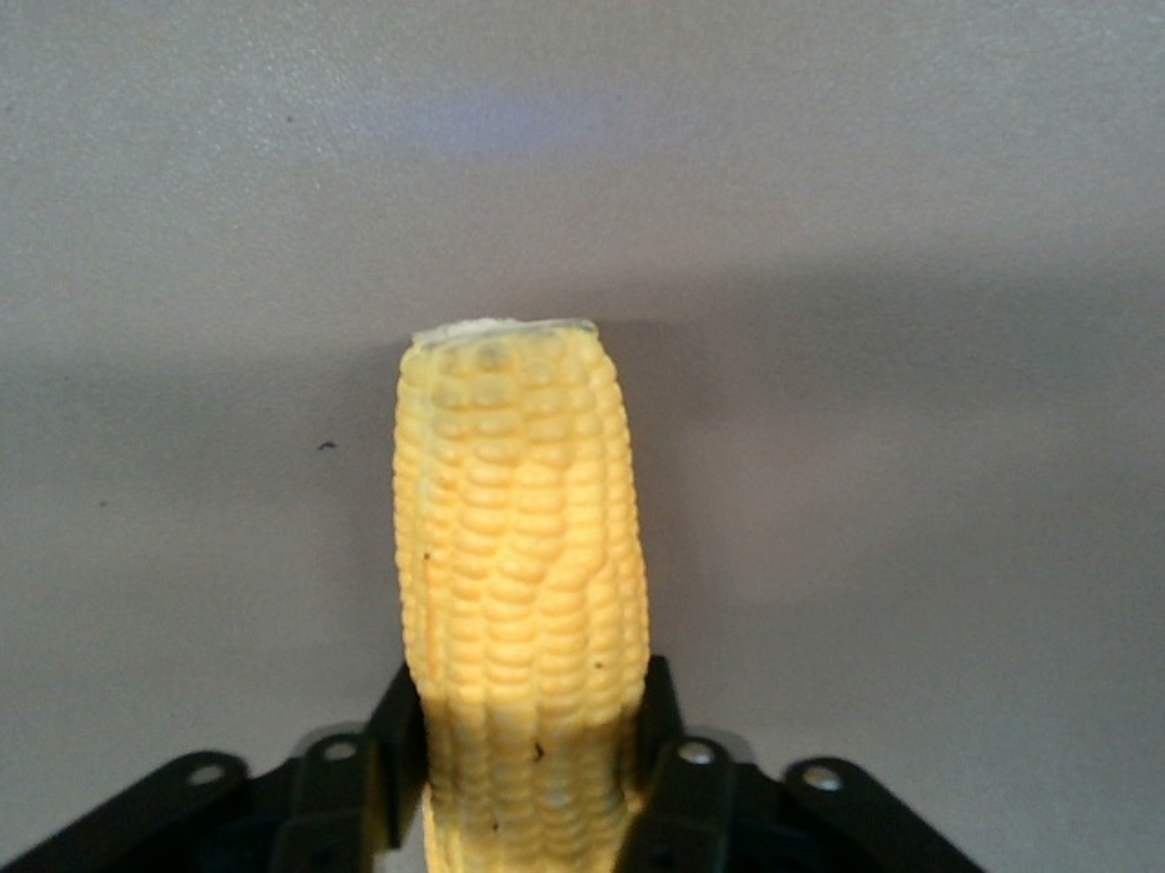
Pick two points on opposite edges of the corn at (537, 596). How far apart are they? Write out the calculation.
Physical size ≈ 4.4 cm
Edge pixels: (403, 609), (644, 587)
Size in pixels = √((644 - 403)² + (609 - 587)²) = 242 px
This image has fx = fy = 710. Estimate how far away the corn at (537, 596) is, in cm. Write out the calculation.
Distance from the camera = focal length × physical size / size in pixels = 710 × 4.4 / 242 = 12.9 cm
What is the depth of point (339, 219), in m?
0.14
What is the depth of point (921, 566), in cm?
16.7
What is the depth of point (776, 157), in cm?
13.9
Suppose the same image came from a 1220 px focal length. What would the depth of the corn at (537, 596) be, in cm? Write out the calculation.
Distance from the camera = focal length × physical size / size in pixels = 1220 × 4.4 / 242 = 22.2 cm
